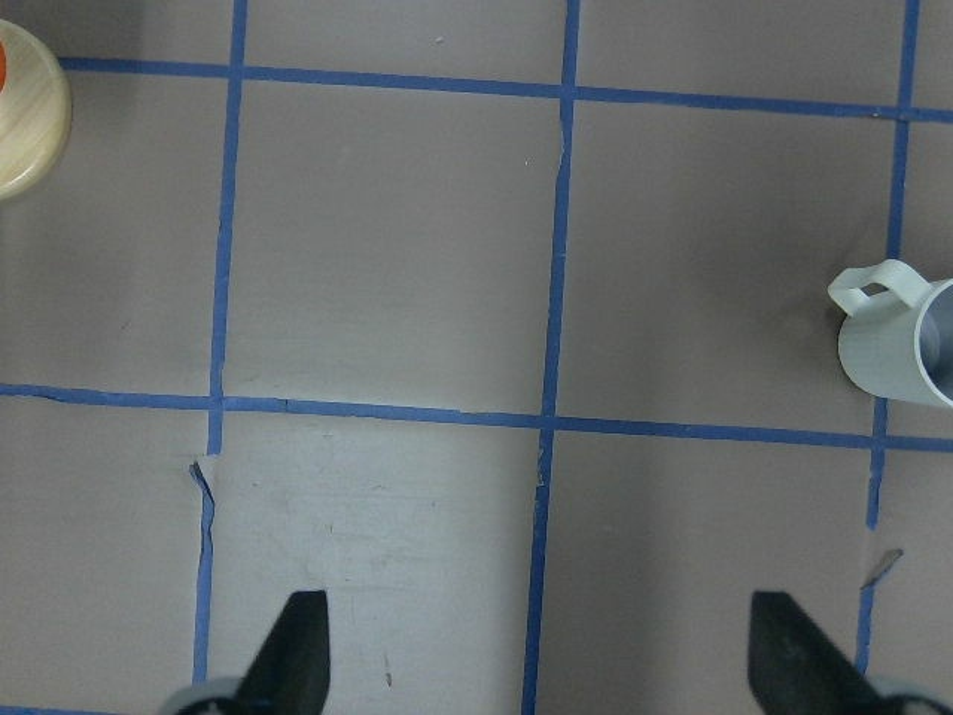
In image space from the wrist cam, does the gripper go up or down toward the cup seen at <895, 343>?
Answer: Up.
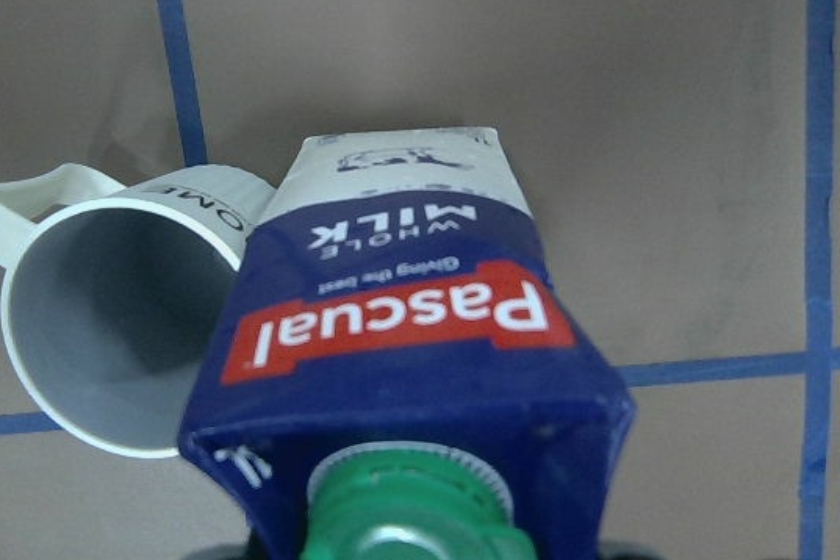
In image space from the wrist cam, does the gripper go up or down toward the cup?
Answer: Up.
